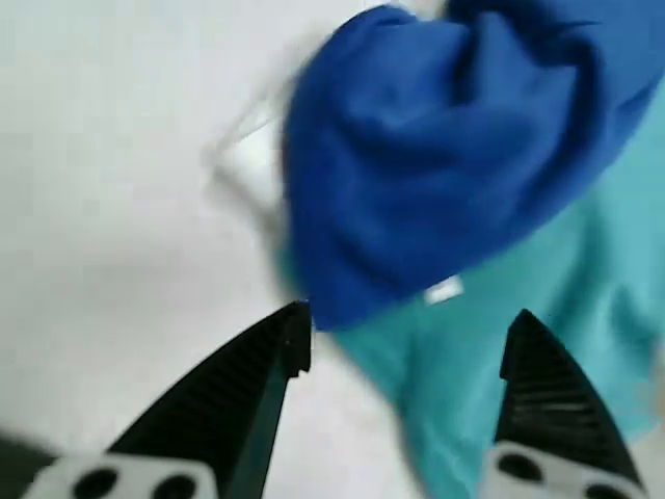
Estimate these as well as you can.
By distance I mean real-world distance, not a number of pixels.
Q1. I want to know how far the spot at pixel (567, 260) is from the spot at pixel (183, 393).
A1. approx. 19.5 cm

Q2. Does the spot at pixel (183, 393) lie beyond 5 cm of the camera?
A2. yes

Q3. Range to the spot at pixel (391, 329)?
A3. approx. 23.3 cm

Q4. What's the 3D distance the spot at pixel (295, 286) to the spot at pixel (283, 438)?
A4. approx. 7.6 cm

